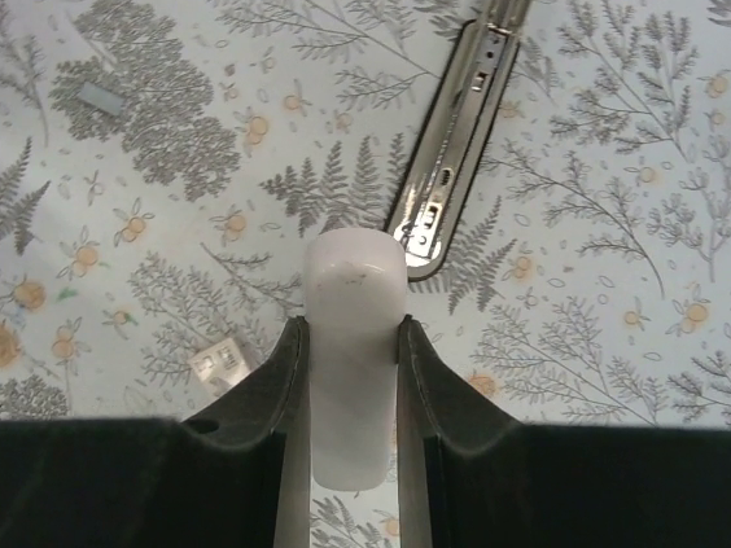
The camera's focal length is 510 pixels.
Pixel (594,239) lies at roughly 0.314 metres from the camera.
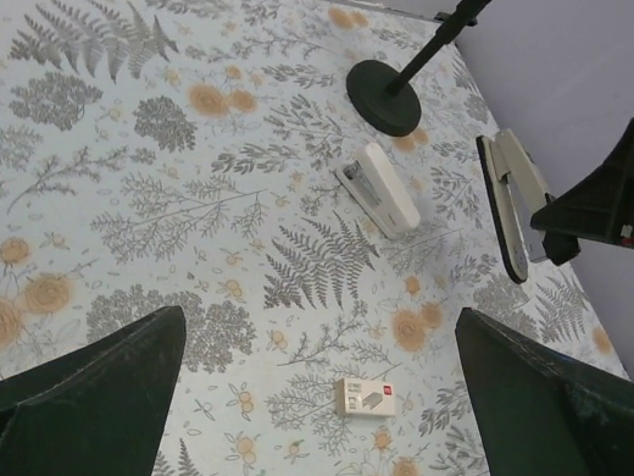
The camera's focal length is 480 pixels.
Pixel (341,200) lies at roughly 0.531 metres from the camera.
